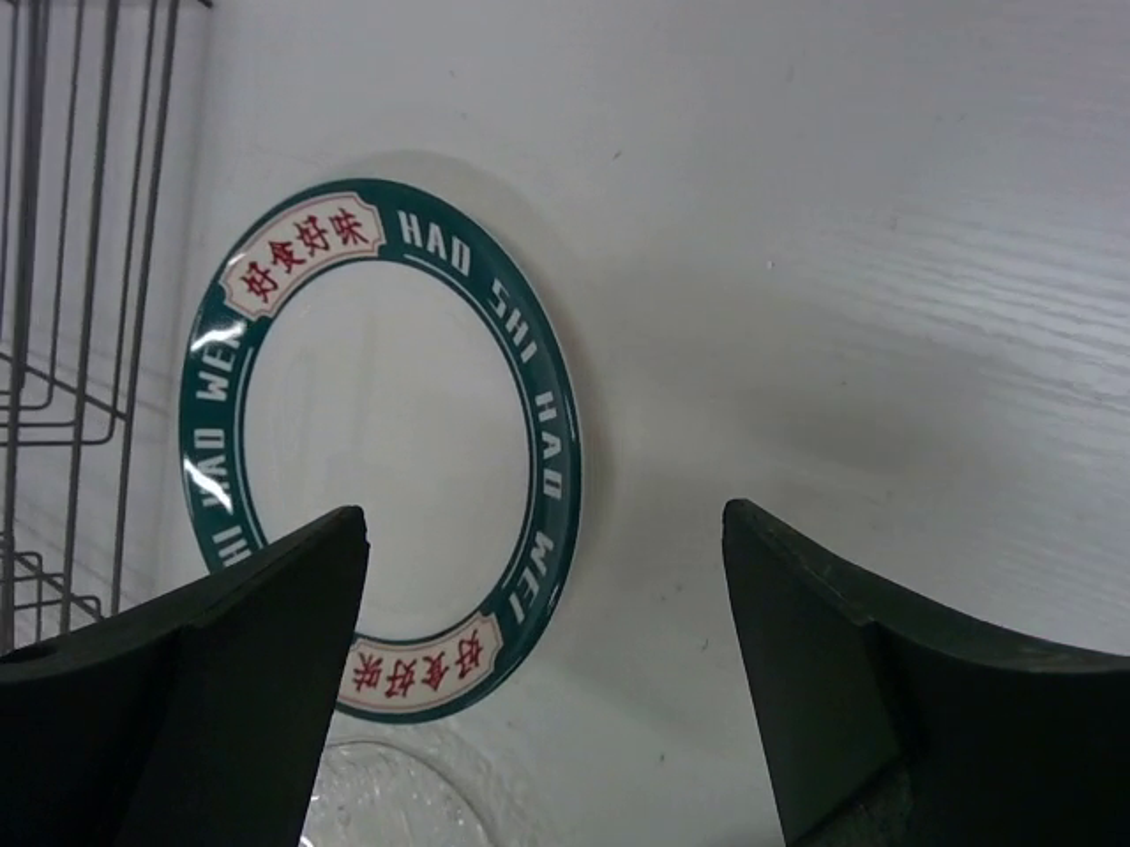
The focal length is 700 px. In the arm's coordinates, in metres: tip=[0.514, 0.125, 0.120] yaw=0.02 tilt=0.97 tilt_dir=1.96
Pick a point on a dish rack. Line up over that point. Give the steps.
Dish rack: pixel (96, 142)
Where the gripper would land: (671, 489)
Gap right in the image ≈ -0.306 m
Gap up in the image ≈ 0.172 m
Image right, in the arm's axes = (cos(yaw), sin(yaw)) = (cos(0.02), sin(0.02)) = (1.000, 0.020)
Image up, in the arm's axes = (-sin(yaw), cos(yaw)) = (-0.020, 1.000)
Move = gap right · image right + gap up · image up = -0.306 · (1.000, 0.020) + 0.172 · (-0.020, 1.000) = (-0.309, 0.166) m
Target = tip + move = (0.514, 0.125) + (-0.309, 0.166) = (0.205, 0.291) m
Distance to move = √((-0.309)² + 0.166²) = 0.351 m
Already lined up (within 0.02 m)? 0.351 ≥ 0.02, so no
